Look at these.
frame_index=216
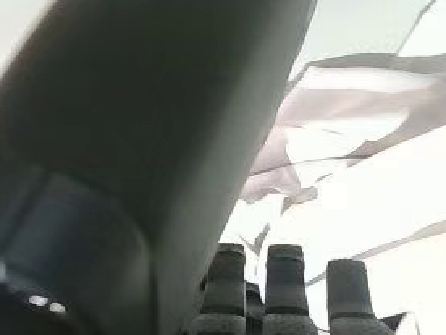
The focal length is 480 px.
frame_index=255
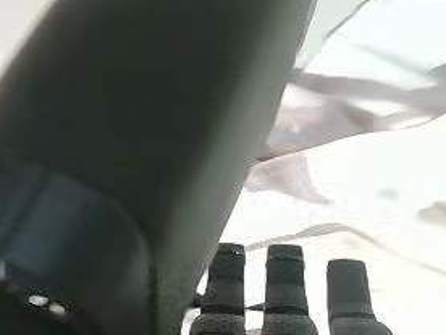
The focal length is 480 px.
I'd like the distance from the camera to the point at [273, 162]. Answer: 25.3 centimeters
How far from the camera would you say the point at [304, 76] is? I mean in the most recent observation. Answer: 27.4 centimeters
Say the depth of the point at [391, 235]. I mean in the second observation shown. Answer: 25.2 centimeters
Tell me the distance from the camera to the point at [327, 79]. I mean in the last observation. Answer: 26.9 centimeters
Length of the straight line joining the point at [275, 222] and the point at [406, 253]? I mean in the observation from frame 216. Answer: 7.1 centimeters
